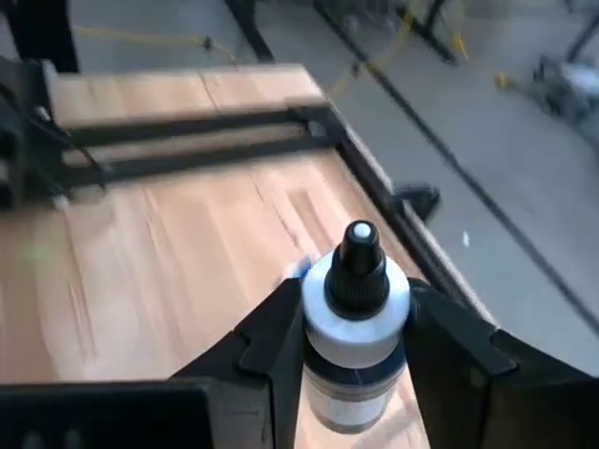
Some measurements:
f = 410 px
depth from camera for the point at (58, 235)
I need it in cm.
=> Around 36.2 cm.
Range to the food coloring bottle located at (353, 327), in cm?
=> Around 9.1 cm.
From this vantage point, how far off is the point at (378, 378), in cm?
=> Around 10.1 cm.
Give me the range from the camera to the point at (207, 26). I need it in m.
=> Around 2.391 m.
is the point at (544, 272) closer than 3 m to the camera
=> Yes.
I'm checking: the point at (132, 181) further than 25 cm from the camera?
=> Yes.
